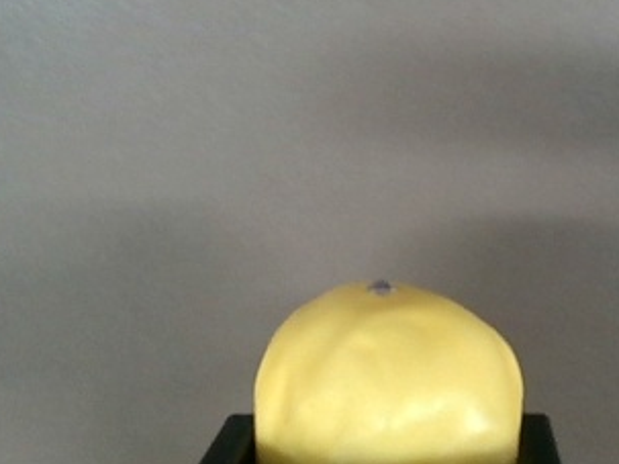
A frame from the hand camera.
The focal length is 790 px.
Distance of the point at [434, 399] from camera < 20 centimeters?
Yes.
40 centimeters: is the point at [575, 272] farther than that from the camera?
No.
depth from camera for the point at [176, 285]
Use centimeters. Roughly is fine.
Looks like 26 centimeters.
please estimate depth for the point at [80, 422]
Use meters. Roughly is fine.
0.27 meters, roughly.
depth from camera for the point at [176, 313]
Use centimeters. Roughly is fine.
26 centimeters, roughly.
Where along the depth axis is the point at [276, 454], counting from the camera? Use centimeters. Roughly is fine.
Somewhere near 14 centimeters.
